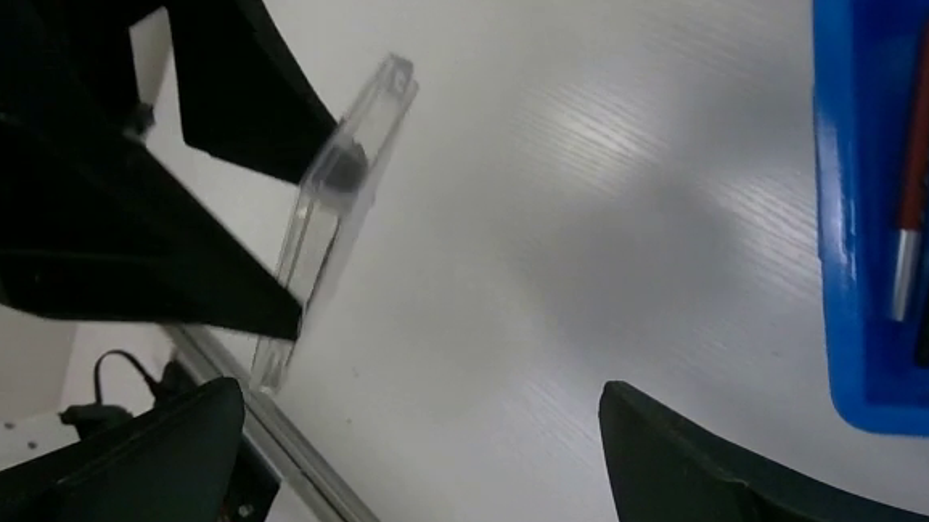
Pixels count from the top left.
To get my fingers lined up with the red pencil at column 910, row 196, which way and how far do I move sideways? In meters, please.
right by 0.204m

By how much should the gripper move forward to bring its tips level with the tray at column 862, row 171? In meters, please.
0.102m

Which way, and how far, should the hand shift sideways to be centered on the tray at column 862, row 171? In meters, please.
right by 0.156m

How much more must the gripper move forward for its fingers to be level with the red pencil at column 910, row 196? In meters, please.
0.128m

